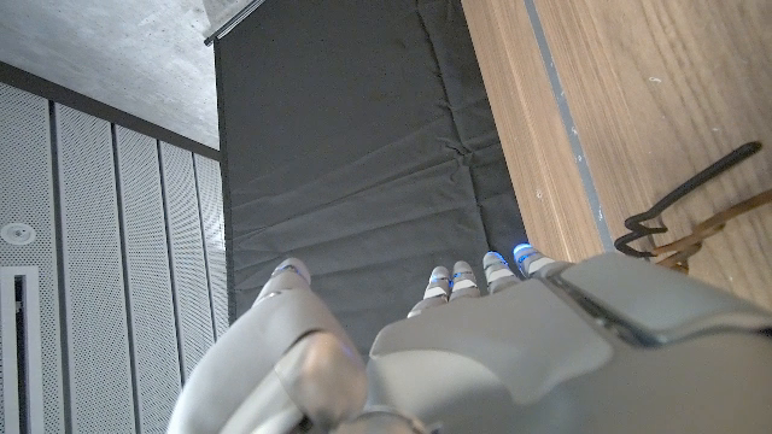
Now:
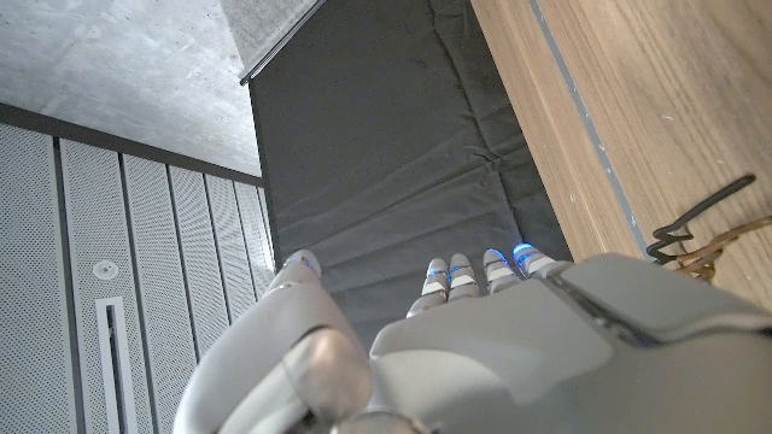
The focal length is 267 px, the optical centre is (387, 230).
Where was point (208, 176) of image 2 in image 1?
[163, 143]
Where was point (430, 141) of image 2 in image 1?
[402, 128]
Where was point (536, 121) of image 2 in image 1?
[509, 110]
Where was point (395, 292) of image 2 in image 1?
[353, 284]
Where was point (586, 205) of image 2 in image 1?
[553, 201]
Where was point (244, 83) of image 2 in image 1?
[209, 43]
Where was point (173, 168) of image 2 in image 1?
[120, 128]
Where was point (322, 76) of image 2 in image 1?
[295, 45]
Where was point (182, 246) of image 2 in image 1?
[123, 216]
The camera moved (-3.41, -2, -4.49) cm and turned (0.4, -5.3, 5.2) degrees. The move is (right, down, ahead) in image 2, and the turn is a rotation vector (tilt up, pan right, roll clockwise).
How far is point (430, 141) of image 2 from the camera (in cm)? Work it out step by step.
Same point in image 1: (402, 128)
Lens distortion: small, but non-square pixels can throw off triangulation
Depth ≈ 72.6 cm
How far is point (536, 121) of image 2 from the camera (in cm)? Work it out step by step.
Same point in image 1: (509, 110)
Lens distortion: small, but non-square pixels can throw off triangulation
Depth ≈ 44.5 cm
